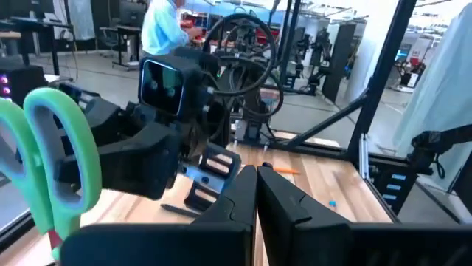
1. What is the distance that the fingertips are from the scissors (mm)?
124 millimeters
